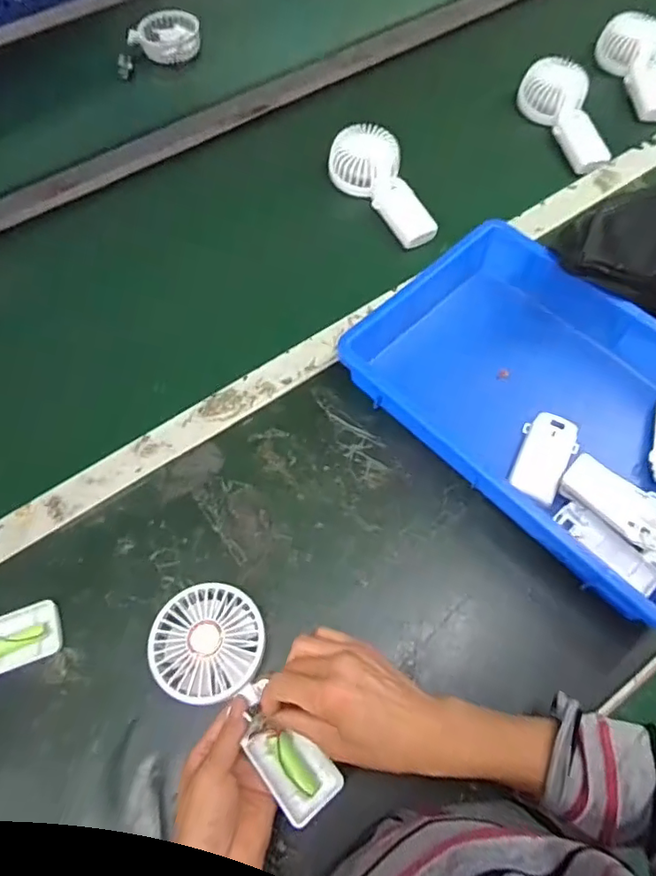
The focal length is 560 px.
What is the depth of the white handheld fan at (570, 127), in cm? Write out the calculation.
Edge pixels: (530, 66), (611, 158)
Real size ≈ 16.4 cm
Size in the image = √((611 − 530)² + (158 − 66)²) = 123 px
Depth = focal length × real size / size in the image = 560 × 16.4 / 123 = 74.7 cm
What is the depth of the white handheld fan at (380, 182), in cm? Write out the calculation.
Edge pixels: (349, 126), (408, 250)
Real size ≈ 16.9 cm
Size in the image = √((408 − 349)² + (250 − 126)²) = 137 px
Depth = focal length × real size / size in the image = 560 × 16.9 / 137 = 69.1 cm
